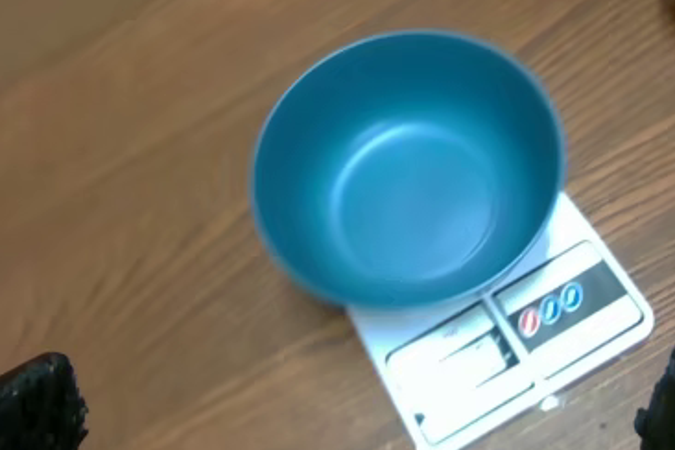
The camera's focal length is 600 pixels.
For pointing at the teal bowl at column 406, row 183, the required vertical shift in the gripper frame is down.
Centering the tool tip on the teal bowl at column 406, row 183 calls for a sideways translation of 20 mm right.
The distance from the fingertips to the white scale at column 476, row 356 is 262 mm.
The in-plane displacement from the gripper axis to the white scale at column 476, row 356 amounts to 58 mm right and 170 mm down.
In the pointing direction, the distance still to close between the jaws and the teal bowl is 268 mm.
